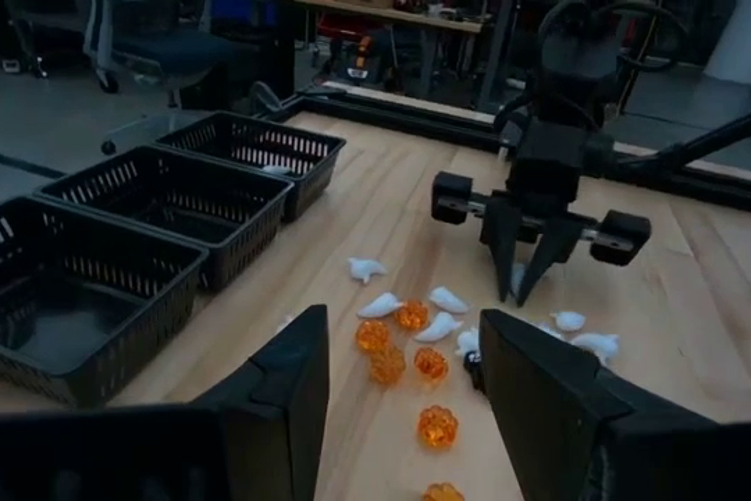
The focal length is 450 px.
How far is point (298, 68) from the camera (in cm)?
325.6
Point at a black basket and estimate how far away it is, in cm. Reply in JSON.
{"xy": [68, 287], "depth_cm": 31.4}
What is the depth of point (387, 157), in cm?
56.7
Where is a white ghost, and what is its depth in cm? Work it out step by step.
Position in the image: (442, 298)
Endpoints: (432, 290), (462, 312)
Span in pixels = sqrt((462 - 432)^2 + (312 - 290)^2) = 37 px
Physical span: about 3.0 cm
Depth = focal length * physical span / span in pixels = 450 * 3.0 / 37 = 36.5 cm
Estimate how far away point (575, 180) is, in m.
0.352
